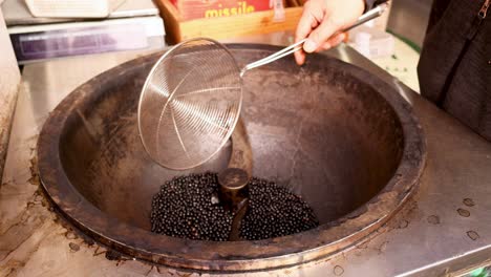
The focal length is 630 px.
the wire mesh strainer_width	196 mm.
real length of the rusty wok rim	487 mm.
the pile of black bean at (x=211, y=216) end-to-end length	290 mm.
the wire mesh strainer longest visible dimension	517 mm.
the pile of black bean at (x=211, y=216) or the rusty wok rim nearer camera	The rusty wok rim.
